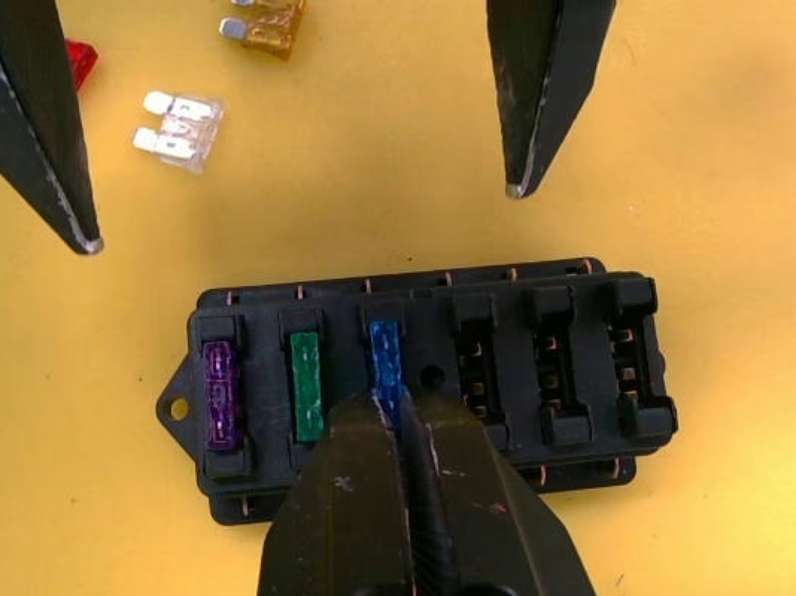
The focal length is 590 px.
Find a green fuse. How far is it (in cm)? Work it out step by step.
Position in the image: (306, 371)
Endpoints: (303, 332), (310, 441)
Size in the image = √((310 − 303)² + (441 − 332)²) = 109 px
Physical size ≈ 2.1 cm
Distance = focal length × physical size / size in the image = 590 × 2.1 / 109 = 11.4 cm
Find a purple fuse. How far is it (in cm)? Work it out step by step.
Position in the image: (224, 438)
Endpoints: (219, 341), (224, 450)
Size in the image = √((224 − 219)² + (450 − 341)²) = 109 px
Physical size ≈ 2.1 cm
Distance = focal length × physical size / size in the image = 590 × 2.1 / 109 = 11.4 cm
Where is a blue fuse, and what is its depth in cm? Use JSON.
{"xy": [386, 349], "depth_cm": 11.2}
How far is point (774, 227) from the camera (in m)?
0.142
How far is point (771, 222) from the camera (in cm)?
14.2
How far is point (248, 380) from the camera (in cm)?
11.5
